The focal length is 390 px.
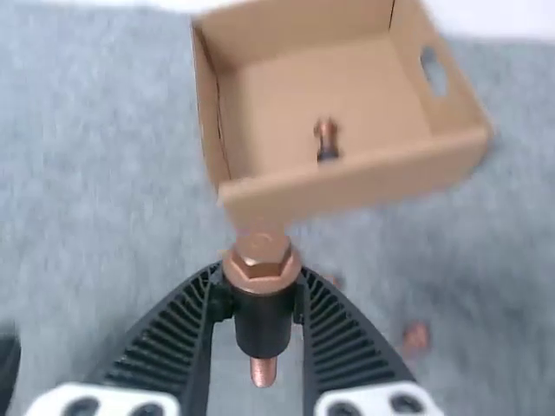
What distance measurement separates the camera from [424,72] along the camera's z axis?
348 millimetres

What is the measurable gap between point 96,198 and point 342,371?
0.324 meters

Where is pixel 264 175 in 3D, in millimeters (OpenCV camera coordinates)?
(-19, -29, 343)

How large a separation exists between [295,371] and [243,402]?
1.59 inches

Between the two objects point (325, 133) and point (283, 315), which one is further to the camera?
point (325, 133)

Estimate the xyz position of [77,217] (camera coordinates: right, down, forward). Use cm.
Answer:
(-18.2, 0.8, 34.3)

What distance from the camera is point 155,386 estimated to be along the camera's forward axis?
80 millimetres

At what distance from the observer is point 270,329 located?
12.3 cm

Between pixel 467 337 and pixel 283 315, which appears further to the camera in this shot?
pixel 467 337

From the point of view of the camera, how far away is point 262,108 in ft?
1.240

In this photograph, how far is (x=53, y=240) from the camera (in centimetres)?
33.5

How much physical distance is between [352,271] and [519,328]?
11.8 cm

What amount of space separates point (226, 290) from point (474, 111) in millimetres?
244

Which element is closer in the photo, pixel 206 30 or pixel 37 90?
pixel 206 30

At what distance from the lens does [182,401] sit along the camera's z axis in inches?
3.04

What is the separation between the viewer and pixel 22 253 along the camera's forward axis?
33.2 centimetres

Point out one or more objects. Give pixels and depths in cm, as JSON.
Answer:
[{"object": "sleeve", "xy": [260, 324], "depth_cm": 12.0}, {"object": "bolt", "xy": [260, 261], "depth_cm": 10.8}]

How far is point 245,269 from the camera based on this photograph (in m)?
0.110
